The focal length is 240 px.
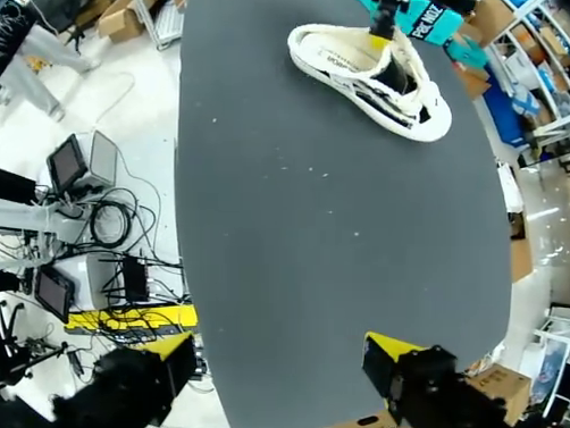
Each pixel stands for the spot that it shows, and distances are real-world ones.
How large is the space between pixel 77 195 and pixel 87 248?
0.26 meters

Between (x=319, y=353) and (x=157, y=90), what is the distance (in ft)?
4.82

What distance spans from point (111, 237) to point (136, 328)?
1.529 feet

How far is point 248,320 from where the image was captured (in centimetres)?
30.1

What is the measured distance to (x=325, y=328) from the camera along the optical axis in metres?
0.31

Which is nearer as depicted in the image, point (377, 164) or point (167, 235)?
point (377, 164)

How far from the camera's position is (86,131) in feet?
3.45

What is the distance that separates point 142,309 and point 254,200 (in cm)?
96.3

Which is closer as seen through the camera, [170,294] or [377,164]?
[377,164]

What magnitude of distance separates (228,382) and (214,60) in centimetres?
54.8

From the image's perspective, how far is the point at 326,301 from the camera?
317 mm

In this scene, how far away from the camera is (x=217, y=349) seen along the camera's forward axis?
289mm

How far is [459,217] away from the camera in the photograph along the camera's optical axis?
37.0cm

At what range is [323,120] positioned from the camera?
36.3cm

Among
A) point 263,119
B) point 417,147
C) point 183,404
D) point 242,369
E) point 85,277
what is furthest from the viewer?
point 183,404

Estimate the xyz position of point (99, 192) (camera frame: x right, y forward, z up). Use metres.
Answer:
(-0.882, 0.887, 0.138)

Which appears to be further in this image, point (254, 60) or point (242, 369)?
point (254, 60)

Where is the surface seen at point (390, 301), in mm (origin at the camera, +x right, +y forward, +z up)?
(166, 328, -131)

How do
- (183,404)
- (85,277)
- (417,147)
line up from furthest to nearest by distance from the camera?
(183,404) > (85,277) > (417,147)

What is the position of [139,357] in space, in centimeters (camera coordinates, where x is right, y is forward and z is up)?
(-4.8, 5.7, -4.5)

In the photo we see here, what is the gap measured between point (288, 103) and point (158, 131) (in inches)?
37.93

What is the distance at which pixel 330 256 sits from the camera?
32.8 centimetres

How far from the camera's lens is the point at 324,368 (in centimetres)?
30.0
